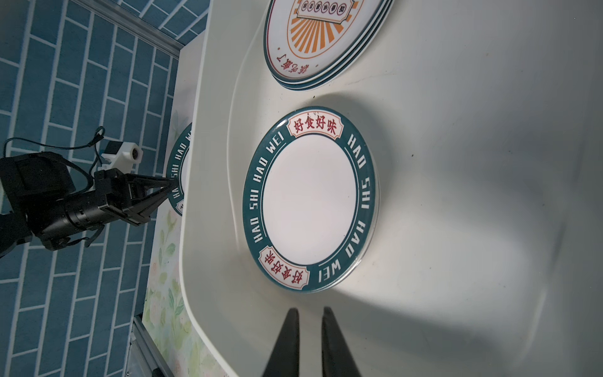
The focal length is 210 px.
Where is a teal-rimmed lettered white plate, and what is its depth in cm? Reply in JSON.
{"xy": [311, 194], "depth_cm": 23.1}
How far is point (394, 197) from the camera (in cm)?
19.0
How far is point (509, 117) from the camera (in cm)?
14.6
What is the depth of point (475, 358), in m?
0.141
